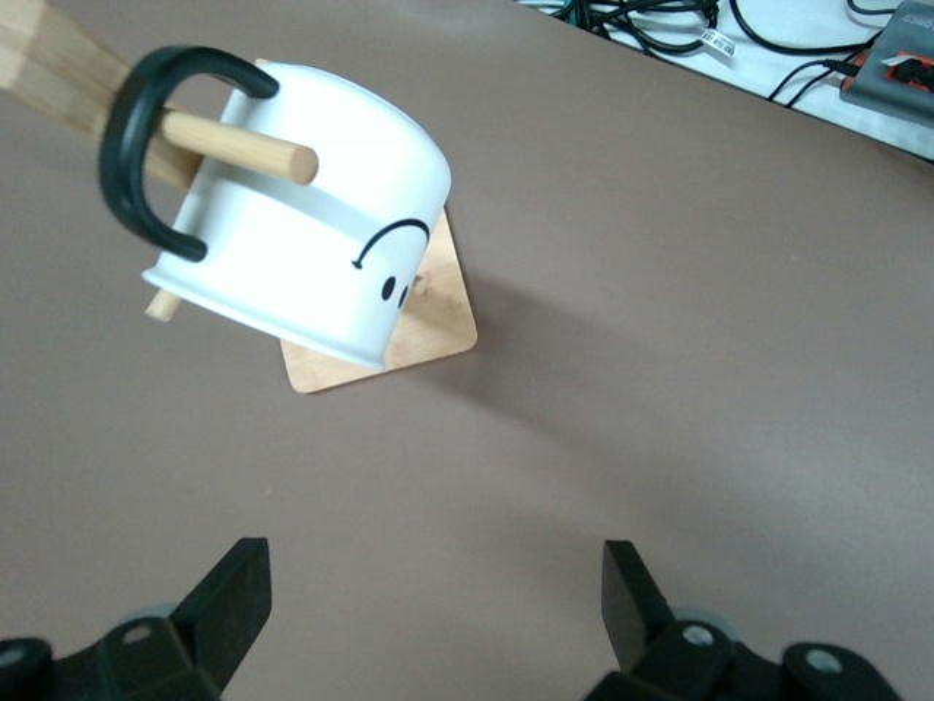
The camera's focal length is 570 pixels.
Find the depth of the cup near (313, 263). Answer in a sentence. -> The estimated depth of the cup from the camera is 184 mm.
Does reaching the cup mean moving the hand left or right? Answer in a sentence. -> To center on the cup, the arm must translate left.
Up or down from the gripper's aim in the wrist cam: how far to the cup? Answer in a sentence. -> In end-effector coordinates, the vertical delta from the gripper's pointing axis to the cup is 90 mm up.
